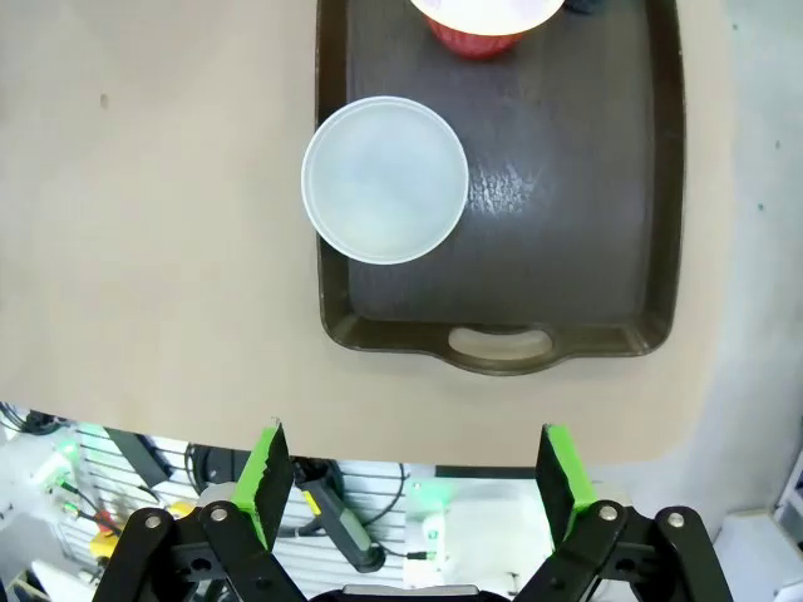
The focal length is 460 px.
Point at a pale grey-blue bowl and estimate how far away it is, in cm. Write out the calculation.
Location: (385, 179)
Opposite edges: (385, 97), (385, 265)
Apparent size = 265 - 97 = 168 px
Real size ≈ 11.9 cm
Distance = focal length · real size / apparent size = 460 · 11.9 / 168 = 32.6 cm
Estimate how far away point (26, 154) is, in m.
0.359
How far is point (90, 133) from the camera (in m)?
0.350
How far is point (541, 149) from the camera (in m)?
0.325
